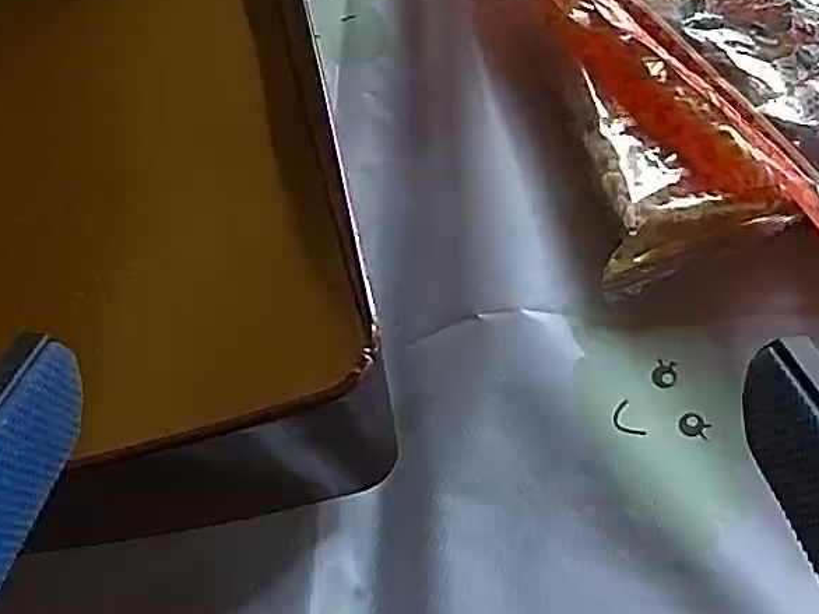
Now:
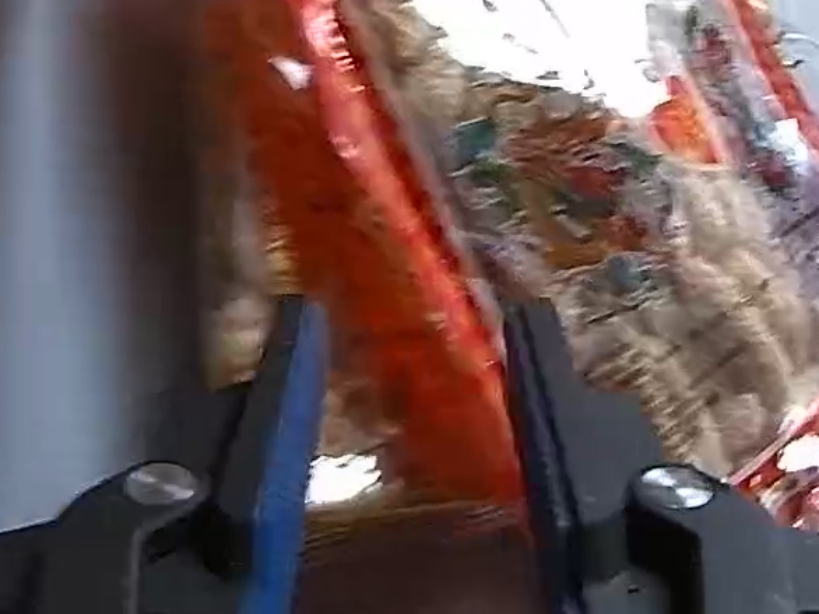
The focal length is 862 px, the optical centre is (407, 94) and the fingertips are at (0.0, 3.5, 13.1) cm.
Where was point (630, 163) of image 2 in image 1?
[792, 0]
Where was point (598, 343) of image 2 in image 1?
[804, 96]
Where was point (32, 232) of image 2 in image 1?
[490, 115]
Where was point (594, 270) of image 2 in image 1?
[789, 58]
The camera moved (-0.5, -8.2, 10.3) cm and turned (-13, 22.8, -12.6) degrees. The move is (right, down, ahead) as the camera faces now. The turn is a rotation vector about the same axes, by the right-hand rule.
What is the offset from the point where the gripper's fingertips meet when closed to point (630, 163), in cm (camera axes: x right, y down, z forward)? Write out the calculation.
Same point in image 1: (792, 0)
Lens distortion: large, but it has little effect on this depth
With the camera's turn undone = (792, 0) rotated by (13, -22.8, 12.6) degrees = (466, -142)
Parallax in y = -142 - 163 = -305 px
Pixels from centre = -142 - 94 = -236 px
Depth = (focal length · move down - pixels from centre · move ahead) / parallax = (862 · (-8.2) - (-236) · 10.3) / (-305) = (-7068.4 - (-2430.8)) / (-305) = -4637.6 / (-305) = 15.2 cm
Right of the camera = (x - centre x) · depth / focal length = (630 - 407) · 15.2 / 862 = 3.9 cm
Down from the camera = (y - centre y) · depth / focal length = (163 - 94) · 15.2 / 862 = 1.2 cm
From the fingertips = (right, down, depth) - fingertips = (3.9, 1.2, 15.2) - (0.0, 3.5, 13.1) = (3.9, -2.3, 2.1) cm
Would the fingertips close on that exact spot? no
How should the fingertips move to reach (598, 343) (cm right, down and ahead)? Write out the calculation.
Same point in image 1: (804, 96)
Lens distortion: large, but it has little effect on this depth
With the camera's turn undone = (804, 96) rotated by (13, -22.8, 12.6) degrees = (452, -50)
Parallax in y = -50 - 343 = -393 px
Pixels from centre = -50 - 94 = -144 px
Depth = (focal length · move down - pixels from centre · move ahead) / parallax = (862 · (-8.2) - (-144) · 10.3) / (-393) = (-7068.4 - (-1483.2)) / (-393) = -5585.2 / (-393) = 14.2 cm
Right of the camera ≈ 3.3 cm
Down from the camera ≈ 4.3 cm
From the fingertips = (right, down, depth) - fingertips = (3.3, 4.3, 14.2) - (0.0, 3.5, 13.1) = (3.3, 0.8, 1.1) cm
Would the fingertips close on that exact spot? maybe
